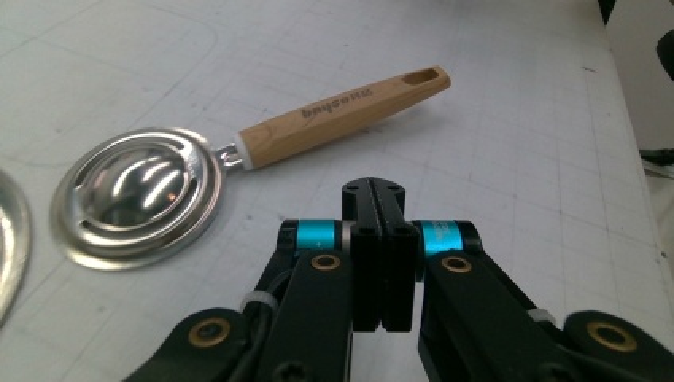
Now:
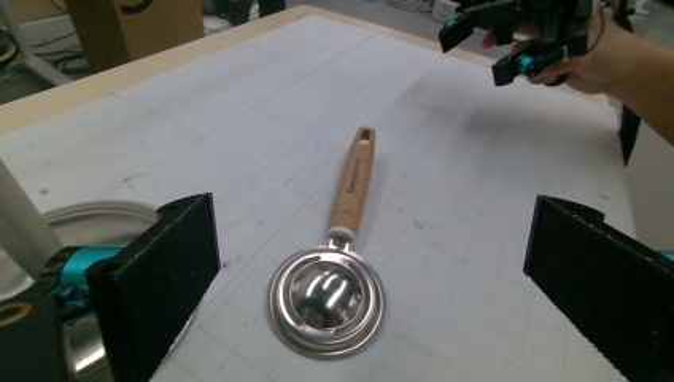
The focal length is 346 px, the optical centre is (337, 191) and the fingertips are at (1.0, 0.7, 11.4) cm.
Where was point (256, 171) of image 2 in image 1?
[121, 79]
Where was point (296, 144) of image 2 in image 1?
[184, 37]
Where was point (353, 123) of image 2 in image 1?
[268, 5]
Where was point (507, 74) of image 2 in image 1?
out of view
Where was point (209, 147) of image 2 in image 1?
[44, 51]
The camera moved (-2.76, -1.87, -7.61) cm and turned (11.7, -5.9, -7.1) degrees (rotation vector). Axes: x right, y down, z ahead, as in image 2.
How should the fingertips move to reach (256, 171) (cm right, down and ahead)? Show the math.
Same point in image 1: (121, 79)
Lens distortion: small
With the camera's turn undone = (121, 79) rotated by (-11.7, 5.9, 7.1) degrees = (186, 136)
Disparity in x = 186 - 256 = -70 px
Pixels from centre = 186 - 337 = -151 px
Depth = (focal length · move right - pixels from centre · move ahead) / disparity = (346 · (-2.76) - (-151) · (-7.61)) / (-70) = (-954.96 - 1149.11) / (-70) = -2104.07 / (-70) = 30.1 cm
Right of the camera = (x - centre x) · depth / focal length = (256 - 337) · 30.1 / 346 = -7.0 cm
Down from the camera = (y - centre y) · depth / focal length = (171 - 191) · 30.1 / 346 = -1.7 cm
Offset = (right, down, depth) - fingertips = (-7.0, -1.7, 30.1) - (1.0, 0.7, 11.4) = (-8.0, -2.4, 18.7) cm
Between the fingers? no
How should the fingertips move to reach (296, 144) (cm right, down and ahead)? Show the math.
Same point in image 1: (184, 37)
Lens distortion: small
With the camera's turn undone = (184, 37) rotated by (-11.7, 5.9, 7.1) degrees = (247, 106)
Disparity in x = 247 - 296 = -49 px
Pixels from centre = 247 - 337 = -90 px
Depth = (focal length · move right - pixels from centre · move ahead) / disparity = (346 · (-2.76) - (-90) · (-7.61)) / (-49) = (-954.96 - 684.9) / (-49) = -1639.86 / (-49) = 33.5 cm
Right of the camera = (x - centre x) · depth / focal length = (296 - 337) · 33.5 / 346 = -4.0 cm
Down from the camera = (y - centre y) · depth / focal length = (144 - 191) · 33.5 / 346 = -4.6 cm
Offset = (right, down, depth) - fingertips = (-4.0, -4.6, 33.5) - (1.0, 0.7, 11.4) = (-5.0, -5.3, 22.1) cm
Between the fingers? no
